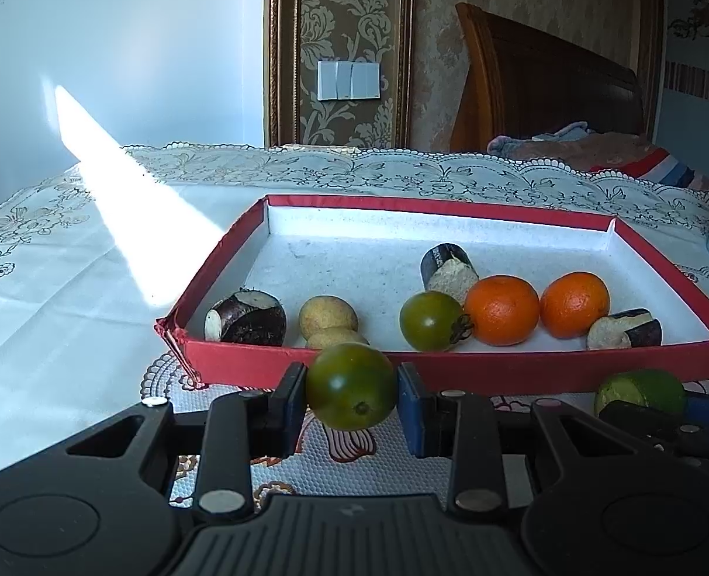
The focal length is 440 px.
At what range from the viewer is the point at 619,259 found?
33.3cm

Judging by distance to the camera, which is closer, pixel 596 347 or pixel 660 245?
pixel 596 347

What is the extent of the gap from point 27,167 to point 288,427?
85.6 cm

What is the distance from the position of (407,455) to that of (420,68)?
1154mm

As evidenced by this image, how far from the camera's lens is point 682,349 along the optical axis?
18.4 cm

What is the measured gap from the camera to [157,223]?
37.8 cm

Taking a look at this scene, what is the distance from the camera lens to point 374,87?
3.187 feet

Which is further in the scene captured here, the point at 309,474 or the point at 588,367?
the point at 588,367

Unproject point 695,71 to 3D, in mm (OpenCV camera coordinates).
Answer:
(2708, -1663, 2342)

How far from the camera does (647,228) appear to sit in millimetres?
425

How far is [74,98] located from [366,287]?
0.740 metres

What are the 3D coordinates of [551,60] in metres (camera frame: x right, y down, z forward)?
(0.731, -0.829, 1.338)

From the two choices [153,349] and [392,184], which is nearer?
[153,349]

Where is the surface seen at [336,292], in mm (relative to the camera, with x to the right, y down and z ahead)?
(-12, 3, 285)

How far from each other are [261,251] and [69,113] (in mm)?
650

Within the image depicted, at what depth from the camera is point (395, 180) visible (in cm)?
51.8

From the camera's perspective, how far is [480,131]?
3.887ft

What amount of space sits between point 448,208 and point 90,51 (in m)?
0.741

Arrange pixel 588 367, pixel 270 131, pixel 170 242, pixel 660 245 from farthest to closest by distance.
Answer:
pixel 270 131, pixel 660 245, pixel 170 242, pixel 588 367

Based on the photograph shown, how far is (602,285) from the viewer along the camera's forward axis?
0.223 metres

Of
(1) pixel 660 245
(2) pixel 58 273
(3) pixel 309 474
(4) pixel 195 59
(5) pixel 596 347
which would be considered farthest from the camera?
(4) pixel 195 59

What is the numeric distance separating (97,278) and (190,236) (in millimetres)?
94

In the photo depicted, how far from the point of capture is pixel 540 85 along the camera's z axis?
4.269 ft
